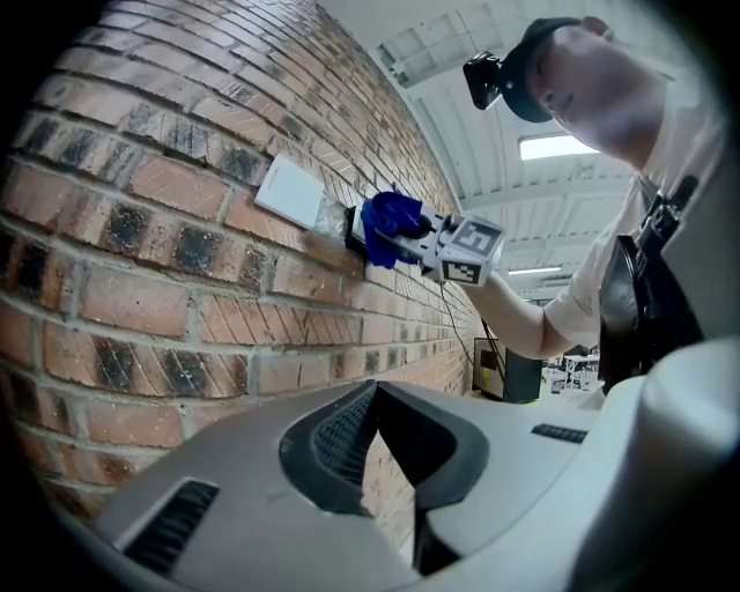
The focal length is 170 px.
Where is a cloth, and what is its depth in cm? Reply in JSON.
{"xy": [391, 213], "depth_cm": 23.9}
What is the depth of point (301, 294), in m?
0.23
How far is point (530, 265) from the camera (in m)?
3.29
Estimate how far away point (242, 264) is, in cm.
16.7
